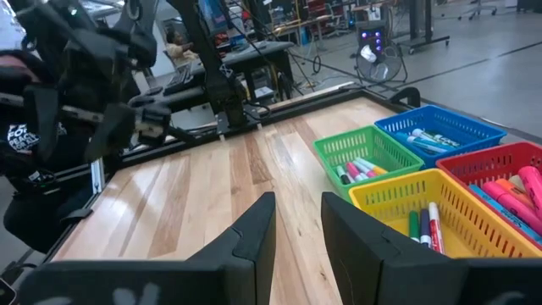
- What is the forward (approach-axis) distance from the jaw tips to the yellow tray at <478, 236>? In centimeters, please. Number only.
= 12.8
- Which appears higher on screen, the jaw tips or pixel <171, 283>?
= the jaw tips
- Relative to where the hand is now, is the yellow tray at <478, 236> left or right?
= right
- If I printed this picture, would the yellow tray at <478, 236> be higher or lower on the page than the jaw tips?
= lower
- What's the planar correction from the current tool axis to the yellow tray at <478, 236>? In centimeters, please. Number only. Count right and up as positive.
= (19.5, -11.6)
